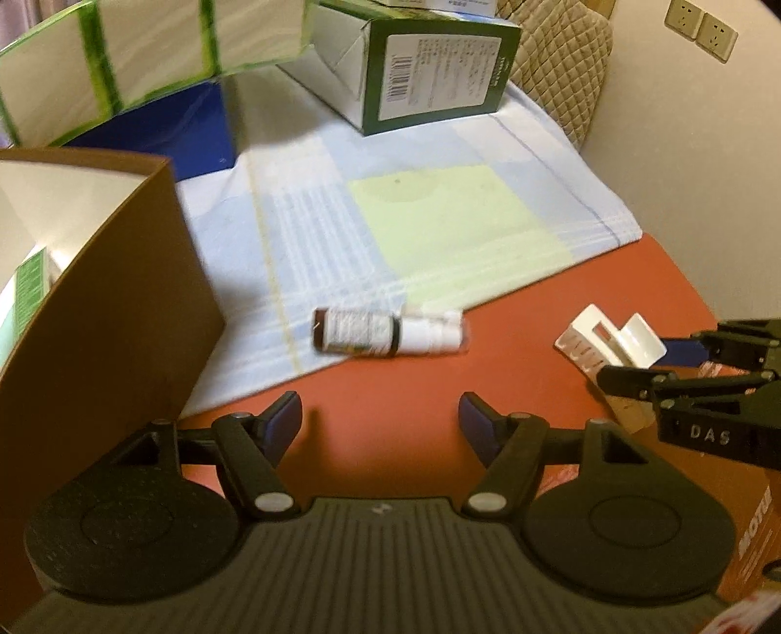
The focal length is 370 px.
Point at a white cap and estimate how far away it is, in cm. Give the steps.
Position in the image: (429, 334)
Endpoints: (430, 316), (432, 353)
Apparent span = sqrt((432 - 430)^2 + (353 - 316)^2) = 37 px
Physical span ≈ 2.1 cm
Distance = focal length * physical span / apparent span = 370 * 2.1 / 37 = 21.0 cm
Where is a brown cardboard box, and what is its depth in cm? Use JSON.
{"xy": [98, 317], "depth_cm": 9.7}
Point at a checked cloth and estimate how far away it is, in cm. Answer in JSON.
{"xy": [440, 215], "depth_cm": 27.5}
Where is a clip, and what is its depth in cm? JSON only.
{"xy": [610, 337], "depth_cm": 19.6}
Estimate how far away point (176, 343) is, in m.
0.153
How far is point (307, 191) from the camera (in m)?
0.274
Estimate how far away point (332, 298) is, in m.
0.221
